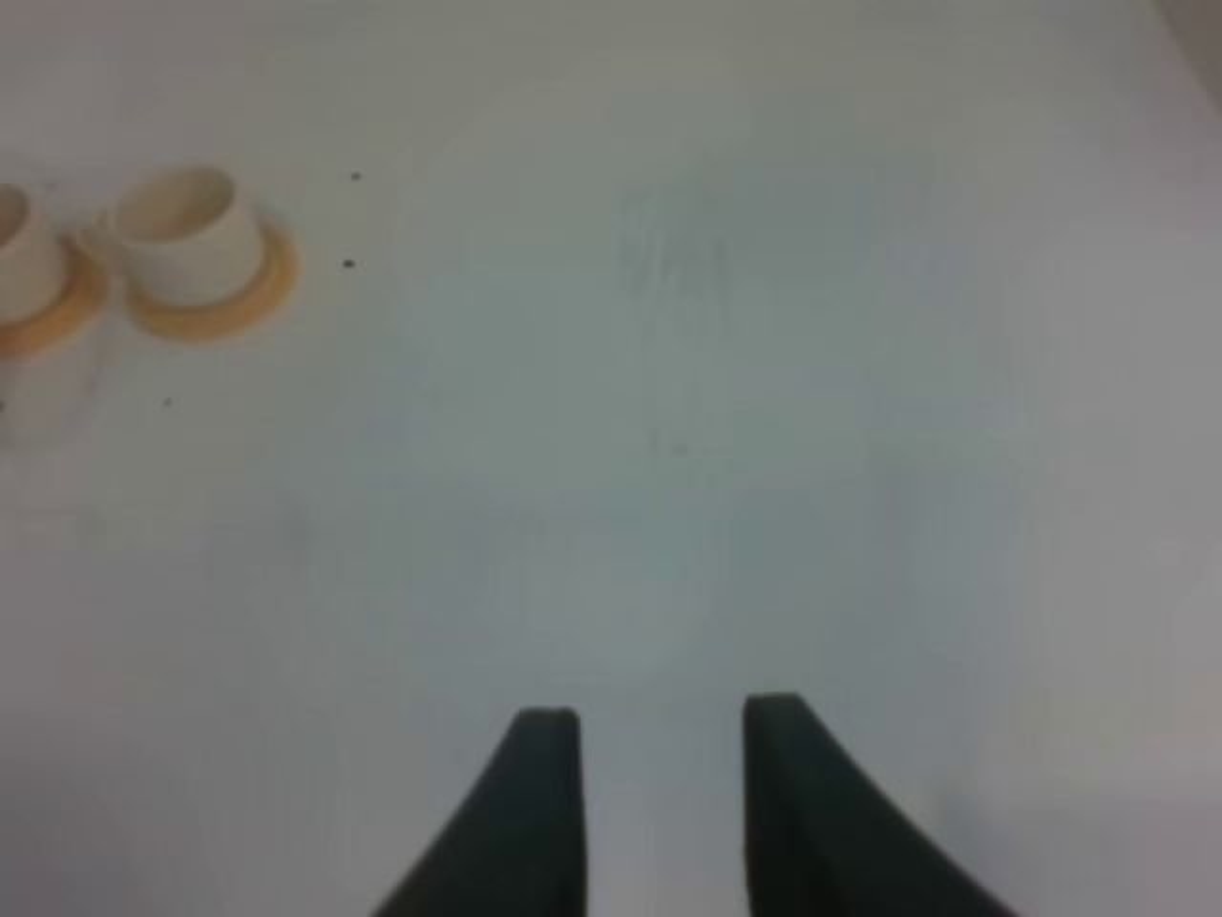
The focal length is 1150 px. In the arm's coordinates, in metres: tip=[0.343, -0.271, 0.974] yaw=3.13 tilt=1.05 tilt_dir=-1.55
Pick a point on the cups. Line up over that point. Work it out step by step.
Cups: pixel (186, 224)
Going straight down, the gripper lands: below the image
Offset right in the image ≈ -0.184 m
Offset up in the image ≈ 0.318 m
Image right, in the arm's axes = (cos(yaw), sin(yaw)) = (cos(3.13), sin(3.13)) = (-1.000, 0.012)
Image up, in the arm's axes = (-sin(yaw), cos(yaw)) = (-0.012, -1.000)
Move = offset right · image right + offset up · image up = -0.184 · (-1.000, 0.012) + 0.318 · (-0.012, -1.000) = (0.180, -0.320) m
New position = tip + move = (0.343, -0.271) + (0.180, -0.320) = (0.523, -0.591) m
Length of the move = √(0.180² + (-0.320)²) = 0.367 m
Lined up before the move (within 0.02 m)? 0.367 ≥ 0.02, so no
